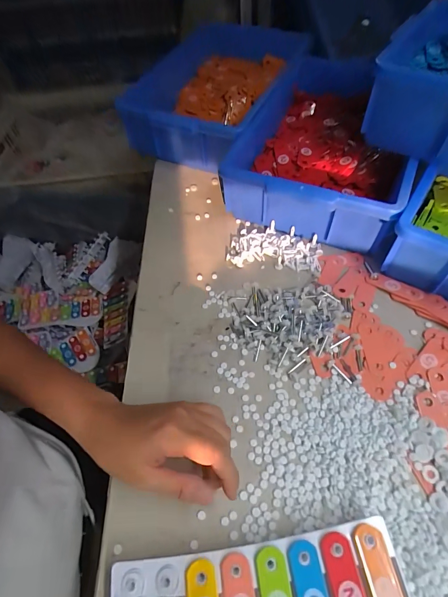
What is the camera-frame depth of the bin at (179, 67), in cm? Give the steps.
Opposite edges: (130, 143), (308, 37)
Actual span parallel to the image plane: about 38.2 cm
Span in pixels = sqrt((308 - 130)^2 + (143 - 37)^2) = 207 px
Focal length: about 320 px
Depth = focal length * actual span / span in pixels = 320 * 38.2 / 207 = 59.1 cm
